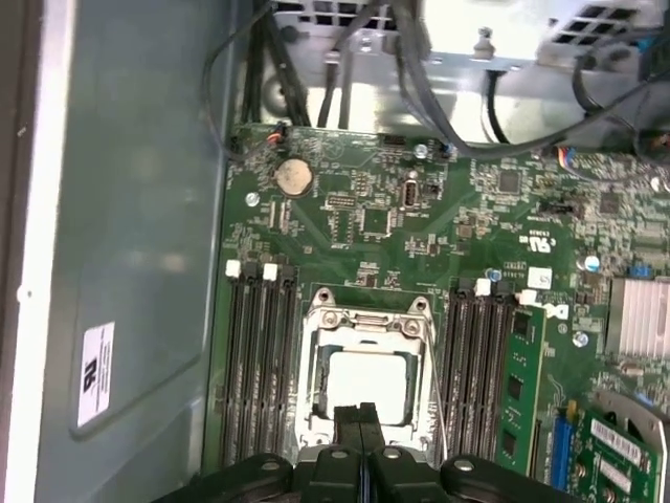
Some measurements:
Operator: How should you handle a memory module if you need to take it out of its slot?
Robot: I should release the slot's latches first, then hold the module by its edges and pull it straight out.
Operator: Quick one: the surface at (598, 438) nearer the lens than the surface at (315, 115)?
Robot: yes
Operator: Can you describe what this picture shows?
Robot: It shows the inside of an open metal computer case from above, with a black gripper over a green motherboard near the processor socket.
Operator: Compare the depth of the board @ (366, 219) and the surface at (148, 283); which is closer to the camera?
Robot: the surface at (148, 283)
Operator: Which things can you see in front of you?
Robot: I can see a green circuit board, a processor in its socket, memory slots, a round coin battery, black cables and a metal case.
